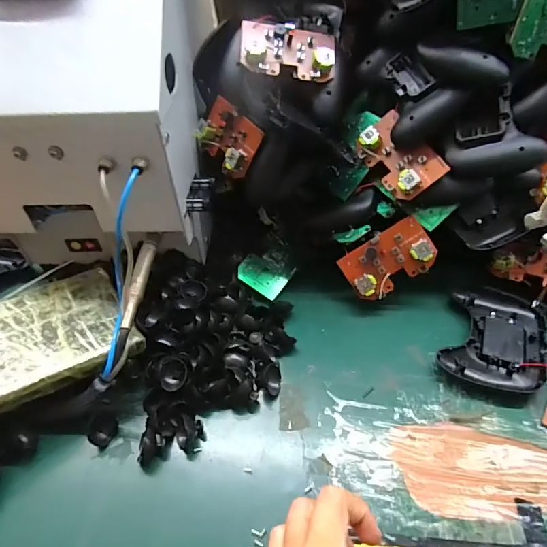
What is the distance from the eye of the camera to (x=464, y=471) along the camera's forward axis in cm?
32.2

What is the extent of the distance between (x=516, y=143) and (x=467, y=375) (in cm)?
22.0

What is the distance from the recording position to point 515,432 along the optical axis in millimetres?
345

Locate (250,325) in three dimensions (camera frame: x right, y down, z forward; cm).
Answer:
(-2.3, 5.3, 41.2)

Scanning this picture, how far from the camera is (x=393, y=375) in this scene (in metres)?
0.387

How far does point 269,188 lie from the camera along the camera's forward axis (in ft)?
1.347

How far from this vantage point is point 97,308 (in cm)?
39.8

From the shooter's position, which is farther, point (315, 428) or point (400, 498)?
point (315, 428)

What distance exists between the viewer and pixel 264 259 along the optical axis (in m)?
0.476

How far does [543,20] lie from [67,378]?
1.700 feet

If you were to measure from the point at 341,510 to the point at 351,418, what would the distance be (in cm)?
12.2

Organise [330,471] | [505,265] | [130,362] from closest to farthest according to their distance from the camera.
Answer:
[330,471]
[130,362]
[505,265]

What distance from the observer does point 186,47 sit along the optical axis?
1.368ft

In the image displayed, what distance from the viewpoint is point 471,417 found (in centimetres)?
35.4

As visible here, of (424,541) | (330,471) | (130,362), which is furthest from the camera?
(130,362)

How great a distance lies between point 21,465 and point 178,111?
0.335 m

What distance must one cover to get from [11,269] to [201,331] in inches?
11.32

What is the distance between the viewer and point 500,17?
0.357 metres

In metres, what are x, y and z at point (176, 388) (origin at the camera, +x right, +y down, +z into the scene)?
(-0.085, 0.101, 0.356)

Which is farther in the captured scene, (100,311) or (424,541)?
(100,311)

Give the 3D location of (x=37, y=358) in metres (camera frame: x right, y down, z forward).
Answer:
(-0.204, 0.074, 0.351)

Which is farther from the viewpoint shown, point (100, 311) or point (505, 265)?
point (505, 265)

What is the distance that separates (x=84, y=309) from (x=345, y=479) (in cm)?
28.2
